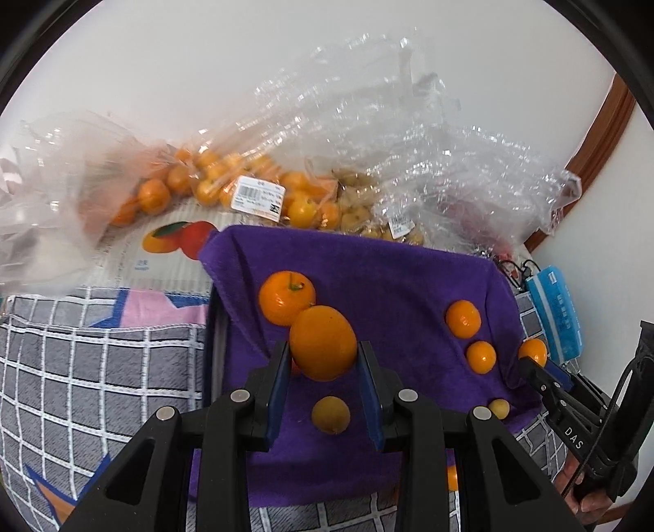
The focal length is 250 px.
Depth of the point at column 299, row 293 from the viewer, in centimetres? Use a full sentence. -> In camera coordinates, the point at column 299, row 293 has a depth of 17.9 cm.
Checking: how far is the point at column 527, row 323 from the point at column 454, row 294, in centimetres? Use a full sentence. -> Measured point to point, the point at column 527, row 323 and the point at column 454, row 294 are 16.2 cm apart.
How far from the camera would you say the point at column 384, row 274 is, in centimetres? Use a full sentence. -> The picture puts the point at column 384, row 274 at a depth of 25.1 cm.
Estimate how far from the lens the point at column 395, row 244 is. [centimetres] Use a full sentence. -> From the lens, the point at column 395, row 244 is about 24.1 cm away.
Is the point at column 312, row 461 or is the point at column 224, row 170 the farther one from the camera? Use a full sentence. -> As for the point at column 312, row 461 and the point at column 224, row 170, the farther away is the point at column 224, row 170.
I'm wondering how far the point at column 224, row 170 is from the point at column 312, row 461. [centimetres] Use a full sentence. -> The Euclidean distance from the point at column 312, row 461 to the point at column 224, row 170 measures 27.9 cm.
